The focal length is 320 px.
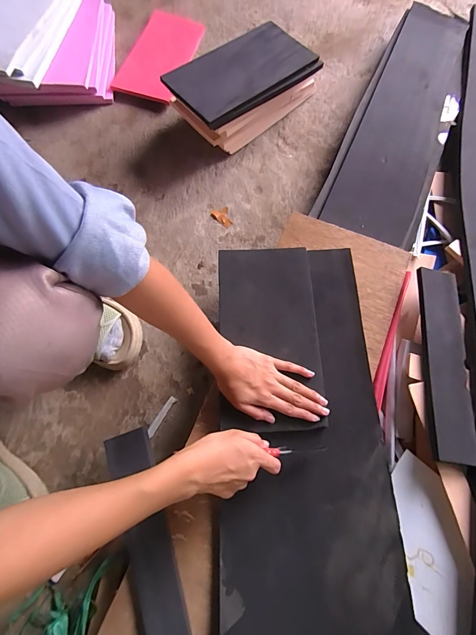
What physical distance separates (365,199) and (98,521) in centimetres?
63.5

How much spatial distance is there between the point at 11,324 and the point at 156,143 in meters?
0.616

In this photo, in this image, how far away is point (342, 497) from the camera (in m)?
0.460

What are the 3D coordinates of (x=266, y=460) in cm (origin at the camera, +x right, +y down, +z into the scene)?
(3.7, 17.2, 42.4)

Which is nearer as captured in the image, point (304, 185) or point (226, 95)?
point (226, 95)

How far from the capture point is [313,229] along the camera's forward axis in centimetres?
57.1

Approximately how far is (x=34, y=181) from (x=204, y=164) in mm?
520

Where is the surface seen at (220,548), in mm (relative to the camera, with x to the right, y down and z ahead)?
(-21, 292, 457)

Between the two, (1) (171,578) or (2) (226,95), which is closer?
(1) (171,578)

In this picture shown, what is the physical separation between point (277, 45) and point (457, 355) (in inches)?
26.33

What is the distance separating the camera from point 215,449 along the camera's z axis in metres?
0.398

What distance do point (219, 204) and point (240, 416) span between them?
0.419 m

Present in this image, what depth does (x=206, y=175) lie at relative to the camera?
26.38 inches

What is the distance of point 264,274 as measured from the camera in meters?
0.521

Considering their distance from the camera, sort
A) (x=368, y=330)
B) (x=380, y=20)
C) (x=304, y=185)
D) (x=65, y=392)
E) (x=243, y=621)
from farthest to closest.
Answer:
(x=380, y=20) > (x=304, y=185) > (x=65, y=392) > (x=368, y=330) > (x=243, y=621)

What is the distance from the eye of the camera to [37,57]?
665mm

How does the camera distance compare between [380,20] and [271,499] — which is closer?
[271,499]

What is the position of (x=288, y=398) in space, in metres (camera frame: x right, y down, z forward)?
(0.073, 0.109, 0.472)

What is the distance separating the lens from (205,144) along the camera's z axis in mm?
666

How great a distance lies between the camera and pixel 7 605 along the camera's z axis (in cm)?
50.7

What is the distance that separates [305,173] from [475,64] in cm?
48.8

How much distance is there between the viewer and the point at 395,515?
449mm

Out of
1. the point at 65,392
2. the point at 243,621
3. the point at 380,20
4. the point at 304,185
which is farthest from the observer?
the point at 380,20
